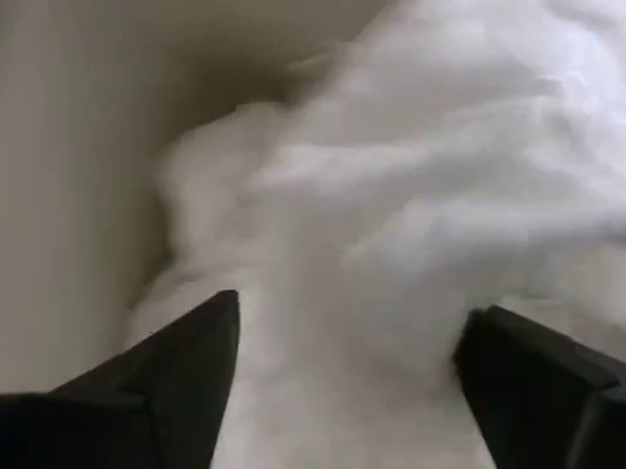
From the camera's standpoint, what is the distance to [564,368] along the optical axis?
6.6 cm

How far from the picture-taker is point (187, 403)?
70 mm

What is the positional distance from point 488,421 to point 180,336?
0.207 ft

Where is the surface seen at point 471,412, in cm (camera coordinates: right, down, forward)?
(3.5, 3.9, 9.3)

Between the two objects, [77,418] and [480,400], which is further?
[480,400]

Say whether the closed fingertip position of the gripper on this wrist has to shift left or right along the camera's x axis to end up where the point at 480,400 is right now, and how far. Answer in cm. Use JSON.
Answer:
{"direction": "right", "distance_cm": 2.7}

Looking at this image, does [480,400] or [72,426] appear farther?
[480,400]

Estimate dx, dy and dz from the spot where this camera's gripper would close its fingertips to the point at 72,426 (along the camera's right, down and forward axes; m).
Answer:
(-0.031, 0.000, -0.068)

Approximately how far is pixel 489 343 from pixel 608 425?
28 mm

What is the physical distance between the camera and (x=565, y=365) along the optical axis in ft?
0.218

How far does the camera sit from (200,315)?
0.284ft

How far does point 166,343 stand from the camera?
2.88 inches

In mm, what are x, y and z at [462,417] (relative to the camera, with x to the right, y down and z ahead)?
(36, 44, 102)

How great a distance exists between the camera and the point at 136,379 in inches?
2.40

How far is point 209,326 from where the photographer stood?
0.268 ft

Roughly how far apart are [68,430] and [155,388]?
0.019m

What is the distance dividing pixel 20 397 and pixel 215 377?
0.052 metres

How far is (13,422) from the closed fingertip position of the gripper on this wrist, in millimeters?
82

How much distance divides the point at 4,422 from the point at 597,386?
0.071 meters

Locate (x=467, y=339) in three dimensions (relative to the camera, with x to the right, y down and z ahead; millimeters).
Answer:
(34, 23, 93)

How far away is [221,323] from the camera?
86 millimetres

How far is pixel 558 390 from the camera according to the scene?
0.216ft
